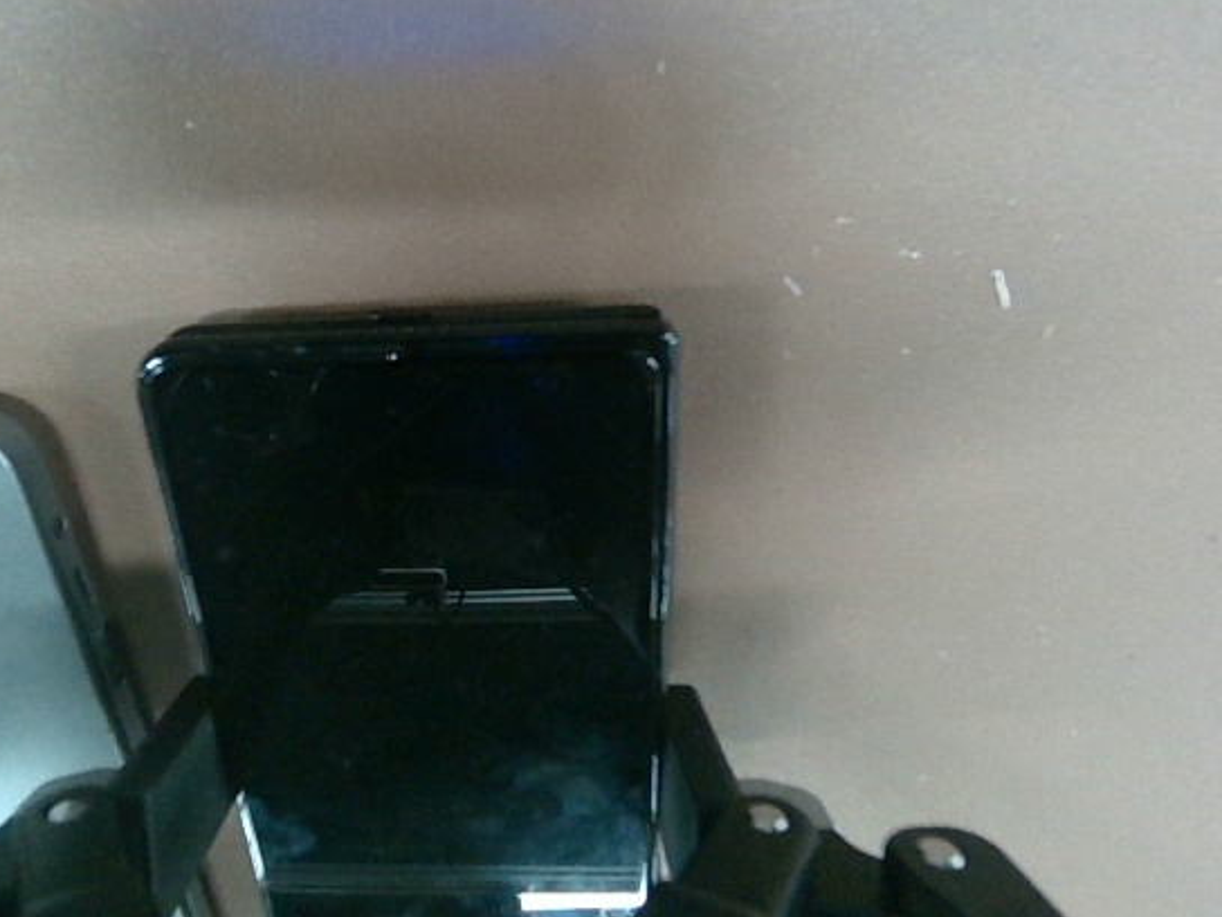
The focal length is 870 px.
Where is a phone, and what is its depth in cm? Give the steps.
Position in the image: (421, 509)
Opposite edges: (201, 627), (664, 618)
Size in the image = √((664 - 201)² + (627 - 618)²) = 463 px
Actual size ≈ 6.8 cm
Distance = focal length × actual size / size in the image = 870 × 6.8 / 463 = 12.8 cm
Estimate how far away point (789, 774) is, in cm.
16.2
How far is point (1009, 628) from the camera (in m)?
0.147
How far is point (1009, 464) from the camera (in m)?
0.134
